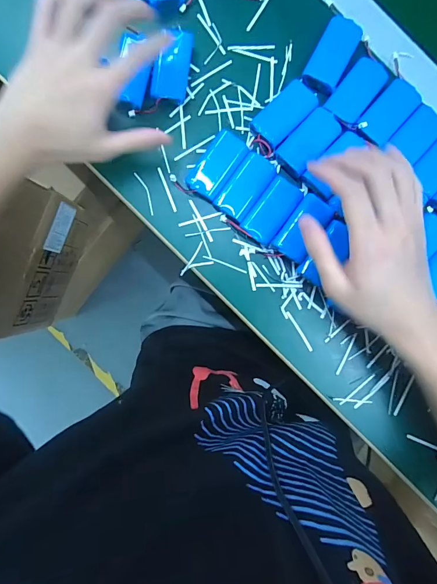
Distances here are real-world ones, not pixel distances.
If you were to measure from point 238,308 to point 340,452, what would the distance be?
0.189 m

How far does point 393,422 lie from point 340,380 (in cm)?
7.3

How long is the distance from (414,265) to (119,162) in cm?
29.9

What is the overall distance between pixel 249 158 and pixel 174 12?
0.172 metres

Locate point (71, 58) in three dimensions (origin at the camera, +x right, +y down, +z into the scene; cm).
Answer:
(-12.1, -19.1, 28.0)

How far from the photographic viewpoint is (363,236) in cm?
26.1

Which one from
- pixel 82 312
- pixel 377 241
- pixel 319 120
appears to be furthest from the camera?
pixel 82 312

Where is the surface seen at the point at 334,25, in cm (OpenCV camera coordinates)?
(12.0, -27.5, 35.5)

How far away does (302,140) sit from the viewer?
1.183ft

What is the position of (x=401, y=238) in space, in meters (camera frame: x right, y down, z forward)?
(0.139, -0.041, 0.267)

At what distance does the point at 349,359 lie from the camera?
1.262 ft

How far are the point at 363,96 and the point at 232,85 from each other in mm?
139

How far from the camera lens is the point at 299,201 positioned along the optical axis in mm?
359

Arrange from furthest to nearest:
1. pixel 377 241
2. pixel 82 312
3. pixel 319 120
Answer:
pixel 82 312 > pixel 319 120 > pixel 377 241

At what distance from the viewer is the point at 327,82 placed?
0.358 m

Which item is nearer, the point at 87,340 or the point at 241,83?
the point at 241,83

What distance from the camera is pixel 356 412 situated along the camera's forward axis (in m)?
0.384

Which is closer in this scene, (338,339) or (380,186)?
(380,186)

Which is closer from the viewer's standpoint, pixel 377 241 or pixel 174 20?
pixel 377 241

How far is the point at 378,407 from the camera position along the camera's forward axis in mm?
385

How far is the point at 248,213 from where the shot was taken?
36.5 cm

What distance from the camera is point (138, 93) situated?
0.360m

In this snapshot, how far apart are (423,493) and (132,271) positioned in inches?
33.72
